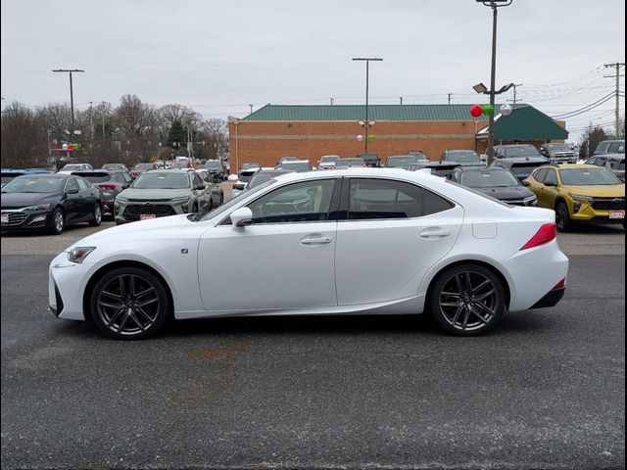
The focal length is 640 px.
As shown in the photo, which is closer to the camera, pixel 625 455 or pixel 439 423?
pixel 625 455

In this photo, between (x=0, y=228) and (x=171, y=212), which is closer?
(x=0, y=228)

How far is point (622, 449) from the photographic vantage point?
10.8ft

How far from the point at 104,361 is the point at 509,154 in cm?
2878

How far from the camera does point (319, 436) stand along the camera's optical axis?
3742 mm

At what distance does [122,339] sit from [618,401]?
13.1 feet

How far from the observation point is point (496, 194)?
14.9 meters

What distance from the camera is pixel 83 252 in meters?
5.68

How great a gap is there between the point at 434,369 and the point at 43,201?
12261 mm

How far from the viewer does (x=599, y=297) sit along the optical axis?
24.1ft

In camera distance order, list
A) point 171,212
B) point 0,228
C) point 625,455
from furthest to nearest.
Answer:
1. point 171,212
2. point 625,455
3. point 0,228

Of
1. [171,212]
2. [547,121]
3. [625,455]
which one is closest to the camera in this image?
[625,455]

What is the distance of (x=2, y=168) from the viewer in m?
2.35

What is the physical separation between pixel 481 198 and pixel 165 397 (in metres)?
3.32

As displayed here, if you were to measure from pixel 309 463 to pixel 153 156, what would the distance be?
6562cm

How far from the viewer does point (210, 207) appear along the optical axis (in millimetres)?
17344

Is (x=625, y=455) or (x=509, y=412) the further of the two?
(x=509, y=412)

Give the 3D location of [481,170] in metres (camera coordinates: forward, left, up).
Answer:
(16.36, -4.32, 1.65)

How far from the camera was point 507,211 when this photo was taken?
5848 mm

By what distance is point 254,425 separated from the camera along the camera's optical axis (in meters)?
3.90

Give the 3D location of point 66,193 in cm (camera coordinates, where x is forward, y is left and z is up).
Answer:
(1558, 606, 102)

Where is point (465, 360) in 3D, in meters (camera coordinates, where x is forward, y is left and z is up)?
(5.05, -1.21, -1.00)

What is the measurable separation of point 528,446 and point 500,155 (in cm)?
3043
